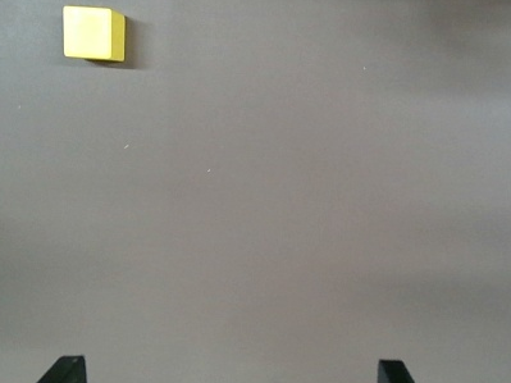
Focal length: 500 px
What would you say the width of the block near <96, 35> is (cm)? No need to be exact. Digits only. 6
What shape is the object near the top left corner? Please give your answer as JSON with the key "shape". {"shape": "cube"}
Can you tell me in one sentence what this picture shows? A yellow block sits on a plain grey surface near the top left, with two dark gripper tips poking in at the bottom edge.
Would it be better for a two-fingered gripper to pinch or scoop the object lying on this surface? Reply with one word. Pinch
